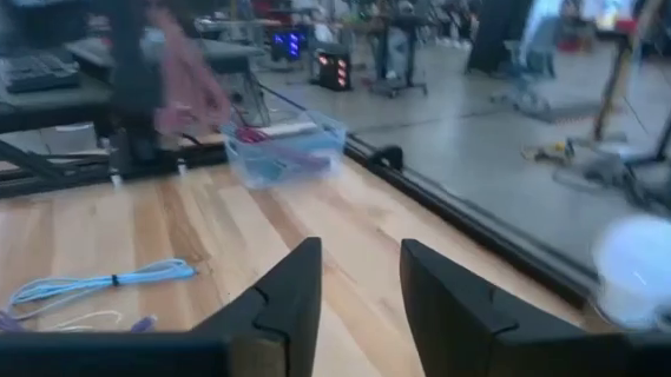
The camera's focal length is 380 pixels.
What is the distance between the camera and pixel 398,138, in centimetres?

358.4 cm from the camera.

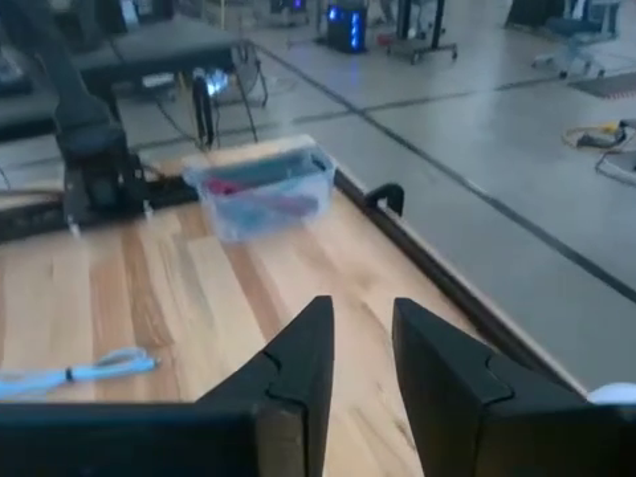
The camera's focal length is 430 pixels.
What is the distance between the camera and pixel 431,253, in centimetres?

57.9 cm from the camera.

